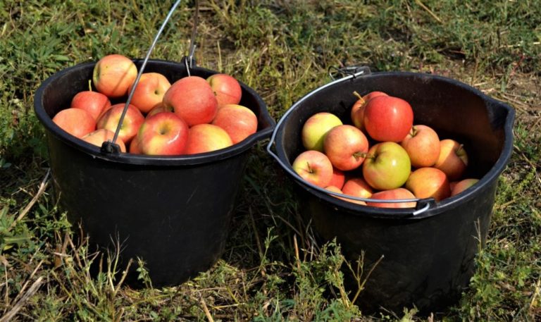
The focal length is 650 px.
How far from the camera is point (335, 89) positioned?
9.96ft

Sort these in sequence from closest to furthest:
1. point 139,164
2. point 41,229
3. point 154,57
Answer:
point 139,164 → point 41,229 → point 154,57

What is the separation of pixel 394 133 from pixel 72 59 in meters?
2.14

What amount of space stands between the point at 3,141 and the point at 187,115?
1.20 m

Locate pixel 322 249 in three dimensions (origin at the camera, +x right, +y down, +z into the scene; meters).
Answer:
(0.20, 0.34, 2.54)

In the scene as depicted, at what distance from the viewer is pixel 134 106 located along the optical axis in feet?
9.32

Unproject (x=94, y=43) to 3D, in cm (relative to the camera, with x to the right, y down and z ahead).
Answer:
(-105, -70, 389)

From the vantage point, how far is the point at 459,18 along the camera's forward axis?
4418 mm

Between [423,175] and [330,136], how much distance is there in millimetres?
422

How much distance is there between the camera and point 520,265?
2.72 m

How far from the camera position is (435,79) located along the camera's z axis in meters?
2.95

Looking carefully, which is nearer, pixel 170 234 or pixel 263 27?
pixel 170 234

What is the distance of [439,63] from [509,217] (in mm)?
1419

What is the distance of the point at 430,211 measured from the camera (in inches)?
88.2

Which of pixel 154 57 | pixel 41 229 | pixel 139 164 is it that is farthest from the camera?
pixel 154 57

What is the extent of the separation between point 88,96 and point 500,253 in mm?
1848

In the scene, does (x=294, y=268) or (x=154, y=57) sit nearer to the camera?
(x=294, y=268)

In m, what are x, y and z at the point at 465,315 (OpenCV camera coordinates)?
(0.73, 0.58, 2.46)

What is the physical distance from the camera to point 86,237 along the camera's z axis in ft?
8.56

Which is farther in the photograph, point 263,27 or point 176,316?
point 263,27

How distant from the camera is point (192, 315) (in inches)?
102

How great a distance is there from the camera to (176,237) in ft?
8.55

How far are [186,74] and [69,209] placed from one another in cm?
84
